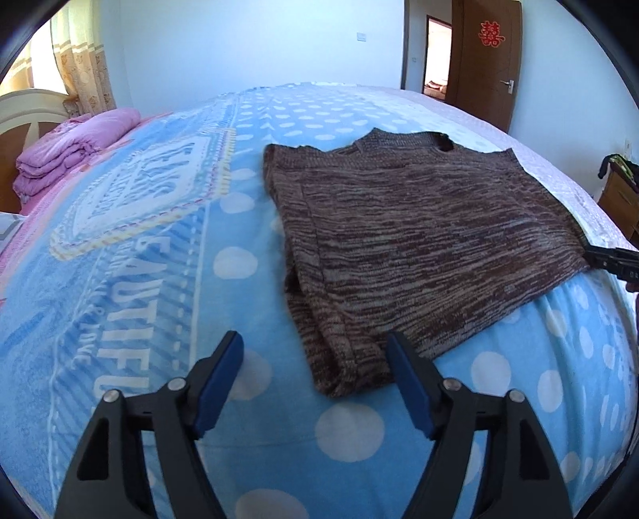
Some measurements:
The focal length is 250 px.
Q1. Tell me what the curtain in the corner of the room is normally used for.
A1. Covering a window

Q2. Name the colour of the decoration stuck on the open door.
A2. Red

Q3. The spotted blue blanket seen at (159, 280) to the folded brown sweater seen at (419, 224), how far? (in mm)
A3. 194 millimetres

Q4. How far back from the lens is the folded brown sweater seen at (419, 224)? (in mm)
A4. 174 millimetres

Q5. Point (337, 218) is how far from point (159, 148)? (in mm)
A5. 409 millimetres

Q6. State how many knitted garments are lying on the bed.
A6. One

